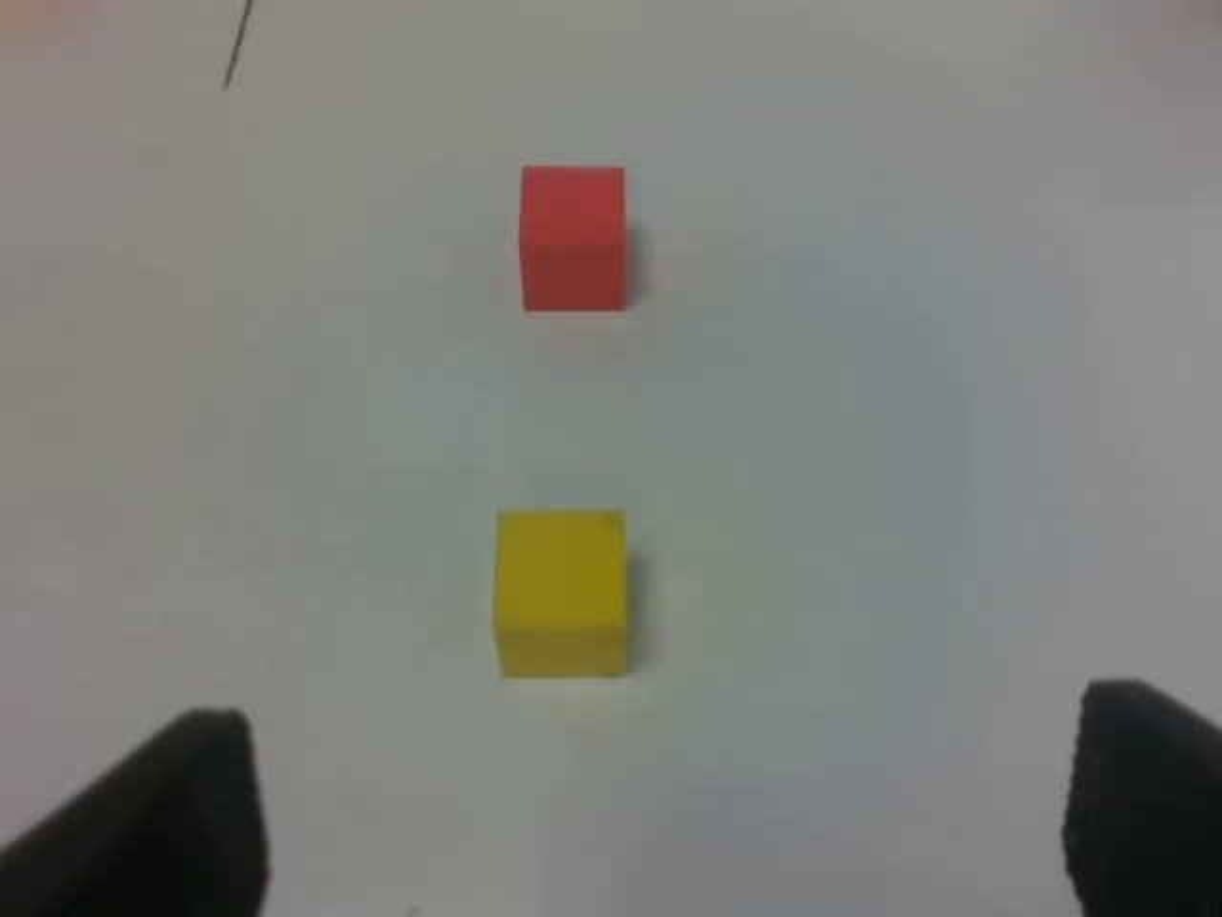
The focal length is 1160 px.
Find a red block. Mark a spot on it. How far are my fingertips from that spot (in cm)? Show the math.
Where the fingertips would meet: at (639, 749), depth ≈ 12.0 cm
Red block: at (575, 234), depth ≈ 43.1 cm
Forward = object depth - fingertip depth = 43.1 - 12.0 = 31.1 cm
Right of the fingertips ≈ -1.7 cm
Down from the fingertips ≈ -11.4 cm
Total distance = √(forward² + right² + down²) = √(31.1² + (-1.7)² + (-11.4)²) = 33.2 cm
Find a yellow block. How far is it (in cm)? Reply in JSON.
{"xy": [564, 591], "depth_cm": 35.0}
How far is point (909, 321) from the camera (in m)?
0.465
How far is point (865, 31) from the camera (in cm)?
57.4
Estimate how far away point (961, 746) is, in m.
0.364
